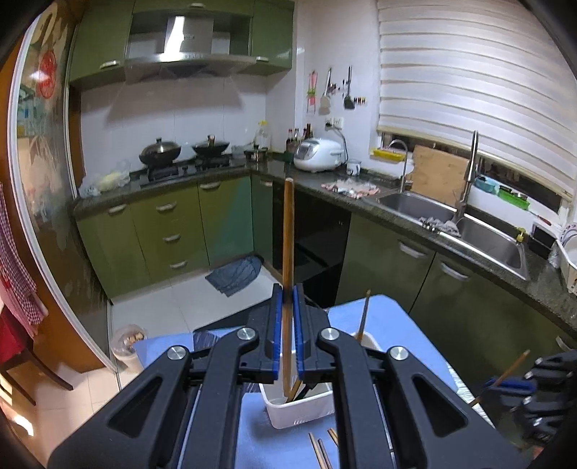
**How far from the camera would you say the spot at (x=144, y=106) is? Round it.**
Around 1.28 m

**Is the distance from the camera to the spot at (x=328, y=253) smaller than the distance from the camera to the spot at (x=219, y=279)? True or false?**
True

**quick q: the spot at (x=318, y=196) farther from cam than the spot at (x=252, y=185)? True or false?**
False

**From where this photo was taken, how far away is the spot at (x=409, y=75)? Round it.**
Around 0.96 m

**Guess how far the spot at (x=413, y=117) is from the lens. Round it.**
Around 1.07 m

